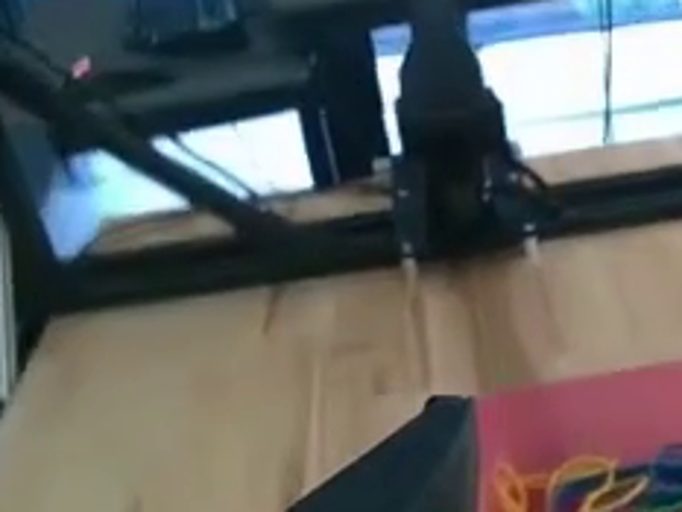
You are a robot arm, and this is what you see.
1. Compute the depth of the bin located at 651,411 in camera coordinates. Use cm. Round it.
57
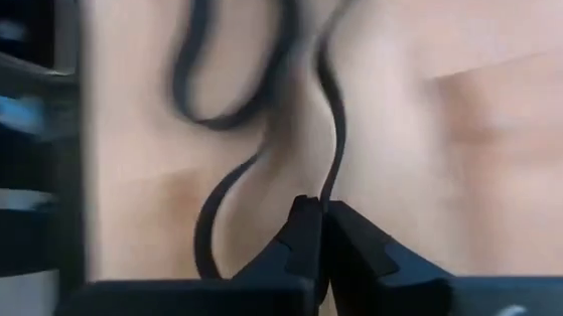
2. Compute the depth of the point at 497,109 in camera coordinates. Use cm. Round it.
10
